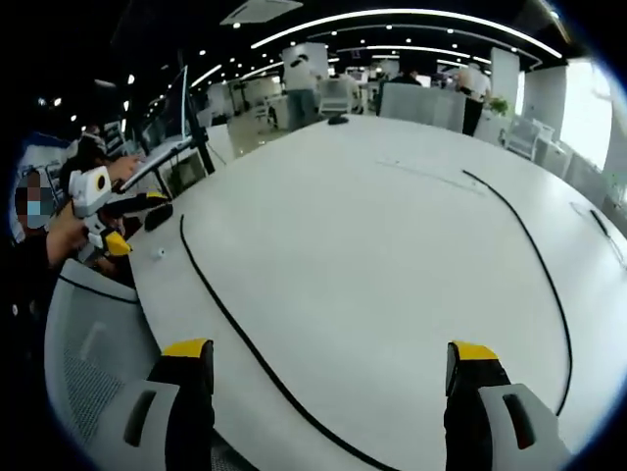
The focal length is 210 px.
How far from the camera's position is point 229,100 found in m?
4.22

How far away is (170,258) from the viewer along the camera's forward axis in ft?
1.04

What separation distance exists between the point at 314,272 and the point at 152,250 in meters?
0.37

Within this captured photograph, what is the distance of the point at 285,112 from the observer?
11.344 ft

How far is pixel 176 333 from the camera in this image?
206 mm

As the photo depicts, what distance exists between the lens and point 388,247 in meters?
0.27

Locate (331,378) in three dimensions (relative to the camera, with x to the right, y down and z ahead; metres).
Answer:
(0.009, 0.126, 0.164)

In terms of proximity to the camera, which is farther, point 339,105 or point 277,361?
point 339,105

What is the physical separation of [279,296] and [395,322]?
0.14 metres

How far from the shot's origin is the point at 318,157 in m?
0.54

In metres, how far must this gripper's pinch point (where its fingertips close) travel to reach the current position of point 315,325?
0.09

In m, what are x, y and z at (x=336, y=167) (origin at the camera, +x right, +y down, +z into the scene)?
(0.036, -0.182, 0.476)

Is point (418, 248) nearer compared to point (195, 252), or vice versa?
point (418, 248)

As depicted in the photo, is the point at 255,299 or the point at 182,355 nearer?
the point at 182,355

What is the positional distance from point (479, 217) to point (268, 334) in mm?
383

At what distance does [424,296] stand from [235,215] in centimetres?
35.3

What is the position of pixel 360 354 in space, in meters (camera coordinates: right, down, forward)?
(0.037, 0.108, 0.178)

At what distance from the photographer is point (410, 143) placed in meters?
0.58

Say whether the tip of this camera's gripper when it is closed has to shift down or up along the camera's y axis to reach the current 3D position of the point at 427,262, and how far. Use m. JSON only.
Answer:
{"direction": "up", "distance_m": 0.036}

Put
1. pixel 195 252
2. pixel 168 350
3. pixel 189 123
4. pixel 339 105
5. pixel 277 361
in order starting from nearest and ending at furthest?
pixel 168 350 → pixel 277 361 → pixel 195 252 → pixel 189 123 → pixel 339 105

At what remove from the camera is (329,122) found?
0.84 metres

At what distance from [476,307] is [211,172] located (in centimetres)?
90.9

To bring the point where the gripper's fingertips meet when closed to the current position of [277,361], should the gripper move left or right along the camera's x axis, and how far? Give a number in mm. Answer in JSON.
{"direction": "left", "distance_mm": 48}

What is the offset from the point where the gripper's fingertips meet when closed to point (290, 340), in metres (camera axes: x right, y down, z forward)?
(-0.036, 0.039, 0.072)

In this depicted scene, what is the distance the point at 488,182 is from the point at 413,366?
48.2 centimetres

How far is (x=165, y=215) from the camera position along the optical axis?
1.398ft

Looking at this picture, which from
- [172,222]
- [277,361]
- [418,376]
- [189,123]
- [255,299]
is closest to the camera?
[418,376]
